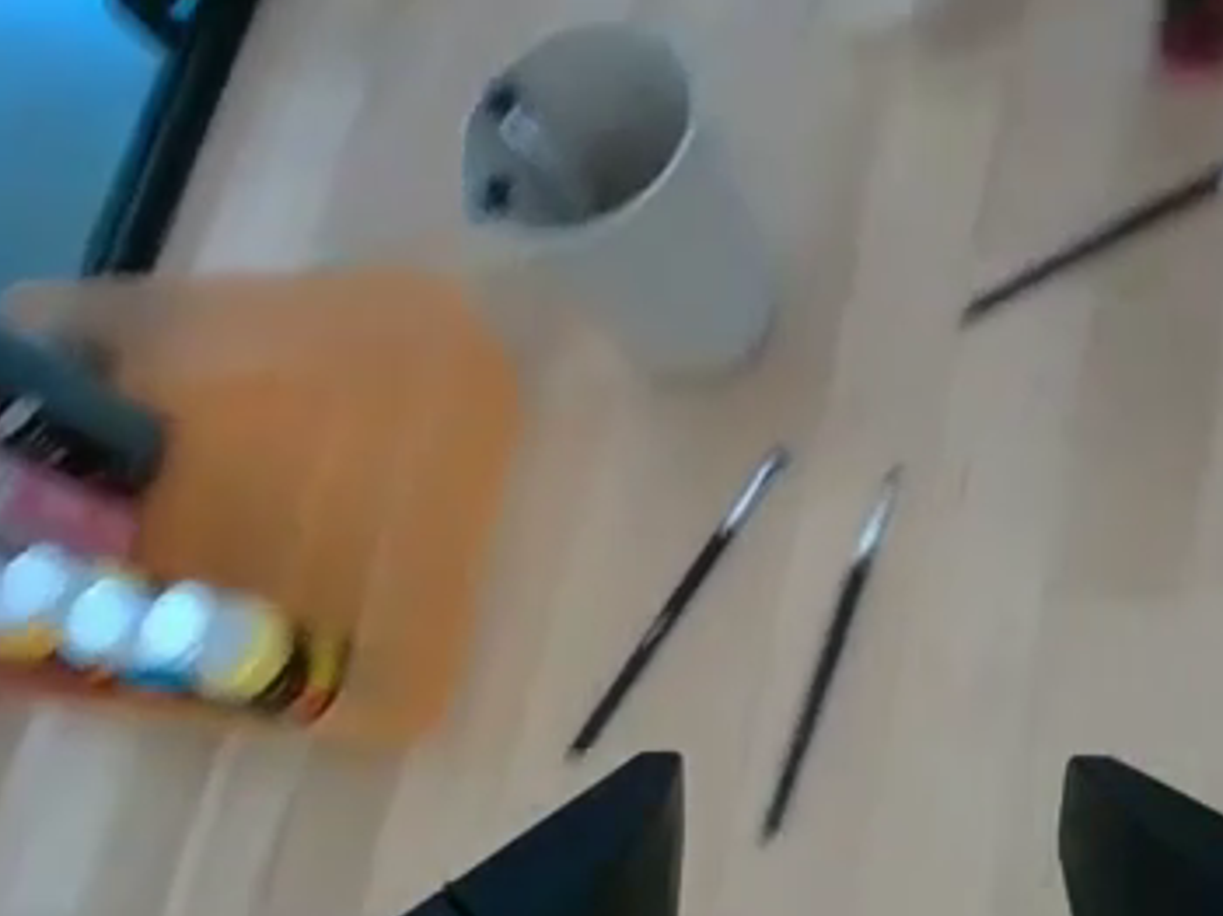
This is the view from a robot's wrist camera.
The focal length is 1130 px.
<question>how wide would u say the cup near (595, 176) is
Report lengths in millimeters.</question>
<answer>67 mm wide.</answer>
